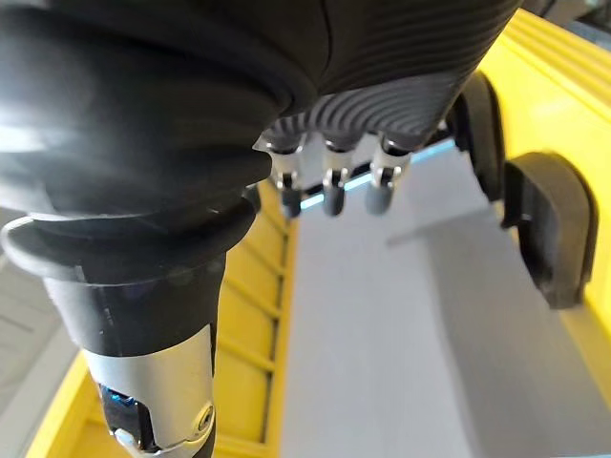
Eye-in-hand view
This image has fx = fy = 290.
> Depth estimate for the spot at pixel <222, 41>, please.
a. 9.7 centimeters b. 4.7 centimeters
b. 4.7 centimeters
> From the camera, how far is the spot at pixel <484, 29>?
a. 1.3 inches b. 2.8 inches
b. 2.8 inches
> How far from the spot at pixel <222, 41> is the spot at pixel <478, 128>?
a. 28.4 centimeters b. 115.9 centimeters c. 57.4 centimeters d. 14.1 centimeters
c. 57.4 centimeters
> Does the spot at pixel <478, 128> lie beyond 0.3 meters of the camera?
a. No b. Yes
b. Yes
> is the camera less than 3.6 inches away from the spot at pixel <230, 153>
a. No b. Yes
b. Yes
